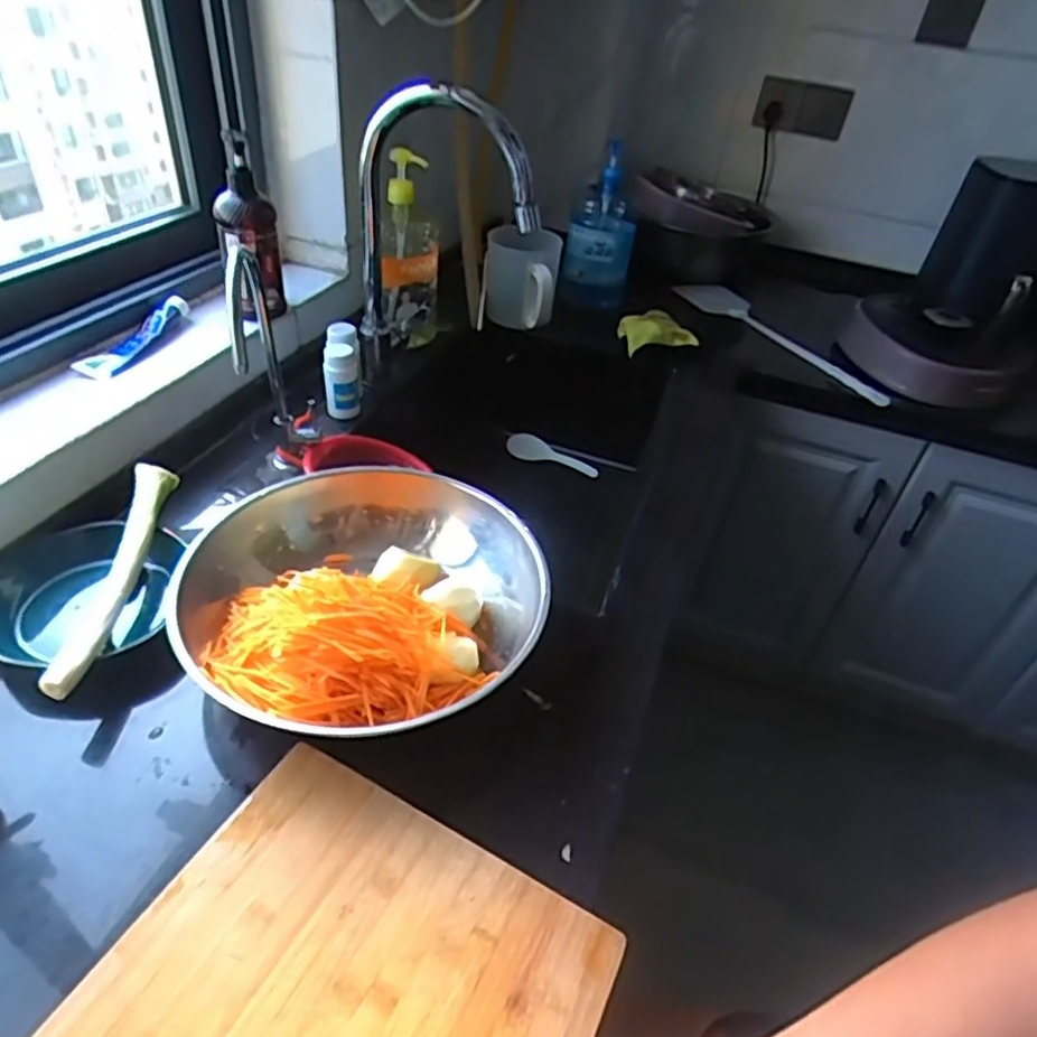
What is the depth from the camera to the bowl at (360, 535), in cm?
61.5
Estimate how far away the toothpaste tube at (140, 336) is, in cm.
82.5
